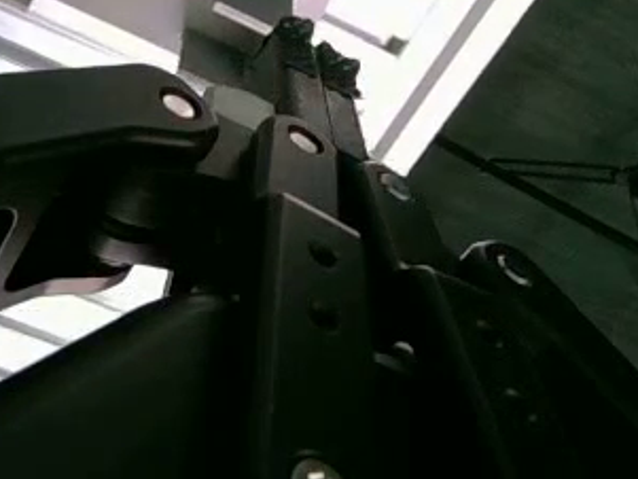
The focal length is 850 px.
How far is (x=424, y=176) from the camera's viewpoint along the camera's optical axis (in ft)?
4.621

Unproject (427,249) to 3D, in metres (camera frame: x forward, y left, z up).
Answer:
(0.119, -0.015, -0.001)

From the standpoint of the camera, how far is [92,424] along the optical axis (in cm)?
6.9

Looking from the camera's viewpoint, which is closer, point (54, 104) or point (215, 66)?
point (54, 104)

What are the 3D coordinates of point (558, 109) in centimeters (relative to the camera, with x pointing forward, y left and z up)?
(135.3, -37.6, 20.8)

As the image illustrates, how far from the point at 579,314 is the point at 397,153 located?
28.3 cm

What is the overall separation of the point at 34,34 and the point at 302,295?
307 millimetres

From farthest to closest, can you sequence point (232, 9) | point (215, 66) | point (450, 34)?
point (450, 34) > point (215, 66) > point (232, 9)

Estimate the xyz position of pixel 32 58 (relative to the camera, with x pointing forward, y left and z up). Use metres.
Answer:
(0.360, 0.128, 0.080)

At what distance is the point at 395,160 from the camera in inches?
15.81

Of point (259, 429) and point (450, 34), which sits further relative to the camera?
point (450, 34)

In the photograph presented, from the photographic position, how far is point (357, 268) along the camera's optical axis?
0.098 m

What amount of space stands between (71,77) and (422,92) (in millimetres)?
291

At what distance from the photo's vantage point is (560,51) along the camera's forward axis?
4.223 ft

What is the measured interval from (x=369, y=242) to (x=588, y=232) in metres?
1.458

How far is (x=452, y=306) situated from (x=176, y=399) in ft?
0.119

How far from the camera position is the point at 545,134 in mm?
1381

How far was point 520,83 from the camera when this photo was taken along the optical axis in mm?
1317

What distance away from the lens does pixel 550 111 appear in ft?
4.444

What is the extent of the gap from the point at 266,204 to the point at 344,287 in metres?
0.015

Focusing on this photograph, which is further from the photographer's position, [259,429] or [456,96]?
[456,96]

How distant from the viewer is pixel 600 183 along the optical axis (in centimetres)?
141.2

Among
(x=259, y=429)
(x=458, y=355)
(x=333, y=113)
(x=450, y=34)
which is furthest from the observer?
(x=450, y=34)
